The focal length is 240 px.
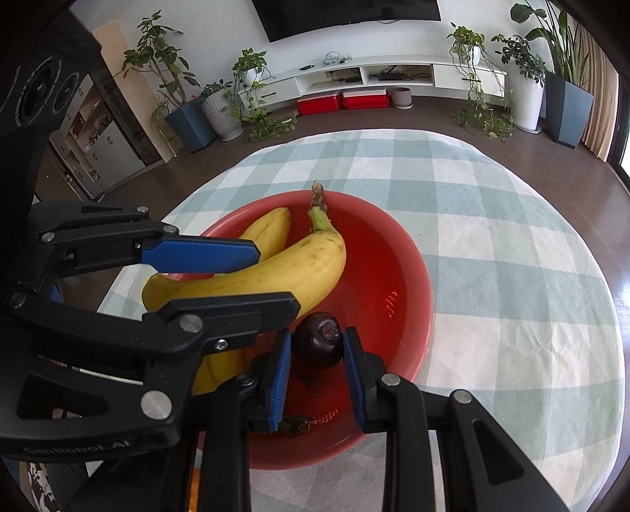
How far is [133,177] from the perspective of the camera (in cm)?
268.9

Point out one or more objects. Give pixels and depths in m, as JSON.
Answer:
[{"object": "red colander bowl", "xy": [394, 276], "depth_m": 0.137}, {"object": "dark purple plum", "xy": [317, 349], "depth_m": 0.110}, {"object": "large yellow banana", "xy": [307, 264], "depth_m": 0.117}, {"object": "green-and-white checked cloth", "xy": [492, 236], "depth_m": 0.178}]

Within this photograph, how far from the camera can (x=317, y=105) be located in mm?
1615

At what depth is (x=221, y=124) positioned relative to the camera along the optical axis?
1.75 m

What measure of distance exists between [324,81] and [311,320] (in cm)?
217.6

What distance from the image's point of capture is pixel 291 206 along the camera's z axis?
7.57 inches

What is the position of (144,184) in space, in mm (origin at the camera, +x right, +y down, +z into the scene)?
(-2030, -1052, 2196)

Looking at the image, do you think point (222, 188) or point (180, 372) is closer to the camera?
point (180, 372)

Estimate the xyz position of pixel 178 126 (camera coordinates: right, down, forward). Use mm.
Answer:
(-1350, -1454, 1773)

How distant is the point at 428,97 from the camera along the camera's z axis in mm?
1464

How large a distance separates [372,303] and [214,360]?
0.361ft

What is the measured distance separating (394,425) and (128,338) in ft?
0.23

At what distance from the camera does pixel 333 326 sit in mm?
116

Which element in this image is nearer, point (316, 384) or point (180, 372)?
point (180, 372)

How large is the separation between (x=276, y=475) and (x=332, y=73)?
2.23 m

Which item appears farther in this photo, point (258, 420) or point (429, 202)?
point (429, 202)

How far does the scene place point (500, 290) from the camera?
15.1 centimetres

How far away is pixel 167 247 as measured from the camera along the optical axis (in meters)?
0.09
